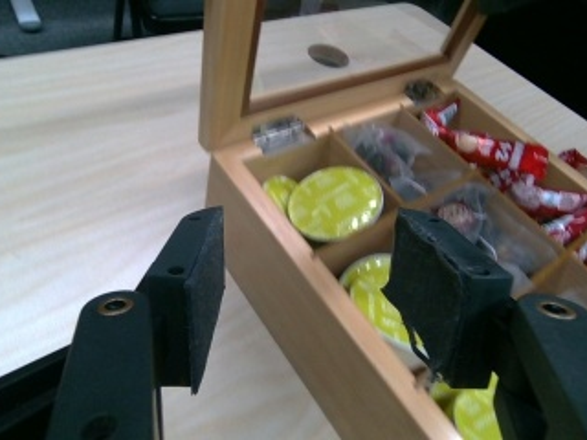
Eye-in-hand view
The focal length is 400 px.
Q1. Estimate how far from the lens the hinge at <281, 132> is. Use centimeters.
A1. 23.9 cm

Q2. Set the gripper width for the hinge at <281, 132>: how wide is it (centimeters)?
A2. 1.8 cm

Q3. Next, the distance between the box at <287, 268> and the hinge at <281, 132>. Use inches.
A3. 3.5 in

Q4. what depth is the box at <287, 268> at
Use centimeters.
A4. 19.3 cm

